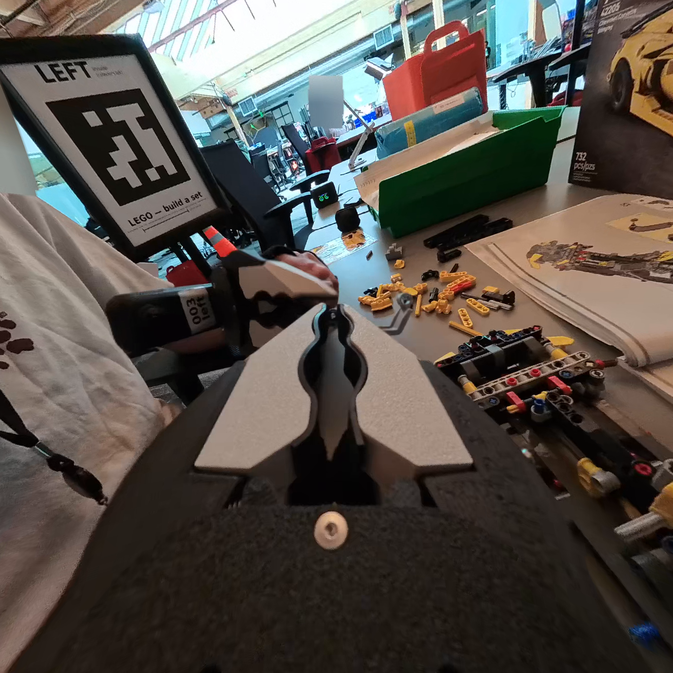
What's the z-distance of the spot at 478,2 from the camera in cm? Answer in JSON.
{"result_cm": 447.5}
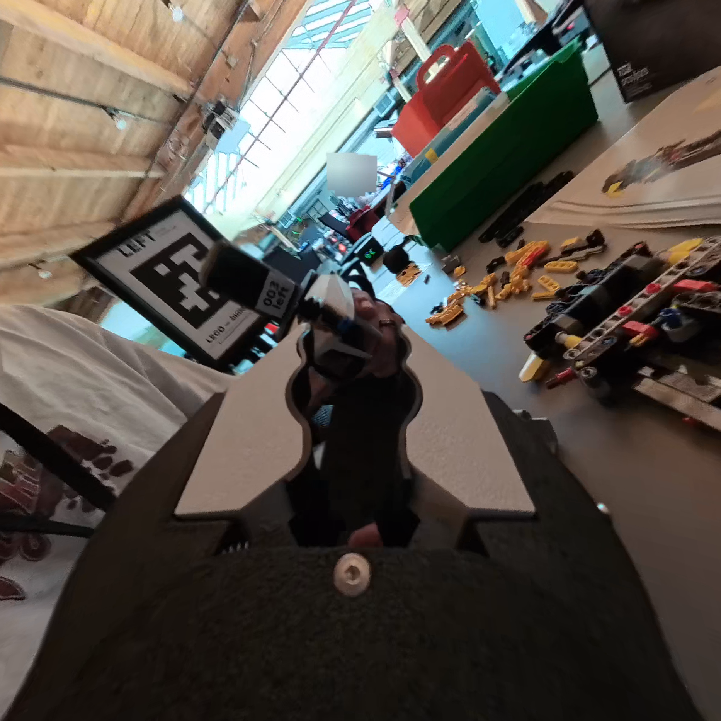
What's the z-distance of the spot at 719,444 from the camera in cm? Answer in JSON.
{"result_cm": 12.1}
